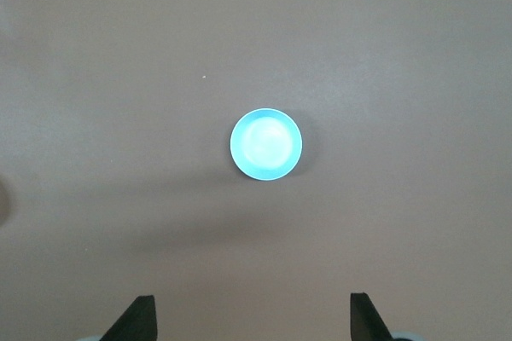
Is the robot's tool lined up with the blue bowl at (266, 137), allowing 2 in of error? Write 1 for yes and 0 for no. 0
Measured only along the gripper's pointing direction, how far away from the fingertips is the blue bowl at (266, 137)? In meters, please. 0.436
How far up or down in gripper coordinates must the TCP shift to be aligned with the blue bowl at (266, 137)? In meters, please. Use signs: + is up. 0.084
